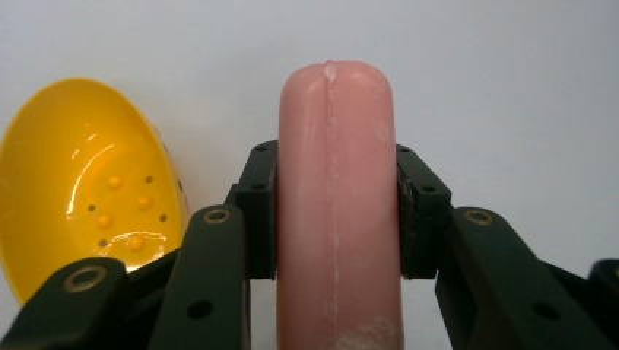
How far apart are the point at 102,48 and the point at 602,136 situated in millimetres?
362

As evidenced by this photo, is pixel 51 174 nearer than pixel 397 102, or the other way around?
pixel 51 174

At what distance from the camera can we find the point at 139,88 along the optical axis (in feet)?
0.706

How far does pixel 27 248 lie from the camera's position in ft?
0.450

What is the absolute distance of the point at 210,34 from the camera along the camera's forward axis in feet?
0.769

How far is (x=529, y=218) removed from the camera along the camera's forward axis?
0.201 meters

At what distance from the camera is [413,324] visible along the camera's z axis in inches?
6.94

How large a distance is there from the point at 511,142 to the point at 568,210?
5.6cm

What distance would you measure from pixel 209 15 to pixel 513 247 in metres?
0.252

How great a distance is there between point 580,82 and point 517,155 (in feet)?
0.282

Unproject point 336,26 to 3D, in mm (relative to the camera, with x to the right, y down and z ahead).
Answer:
(22, -114, 243)

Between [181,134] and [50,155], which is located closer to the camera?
[50,155]

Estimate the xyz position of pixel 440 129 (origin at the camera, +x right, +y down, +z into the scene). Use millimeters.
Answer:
(92, -32, 219)

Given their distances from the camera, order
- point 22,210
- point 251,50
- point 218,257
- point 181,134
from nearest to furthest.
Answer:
1. point 218,257
2. point 22,210
3. point 181,134
4. point 251,50

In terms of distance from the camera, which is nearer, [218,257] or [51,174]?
[218,257]

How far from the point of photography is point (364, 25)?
245 millimetres

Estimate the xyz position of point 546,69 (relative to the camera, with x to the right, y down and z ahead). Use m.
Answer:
(0.182, -0.080, 0.239)

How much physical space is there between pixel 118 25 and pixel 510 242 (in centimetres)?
27.6

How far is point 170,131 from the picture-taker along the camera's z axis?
0.206 m

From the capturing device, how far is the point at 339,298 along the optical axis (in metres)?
0.069

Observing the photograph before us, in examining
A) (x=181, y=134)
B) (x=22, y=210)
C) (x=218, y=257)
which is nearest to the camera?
(x=218, y=257)

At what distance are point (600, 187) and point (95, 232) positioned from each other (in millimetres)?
311

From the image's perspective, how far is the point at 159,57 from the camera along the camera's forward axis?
0.737 ft
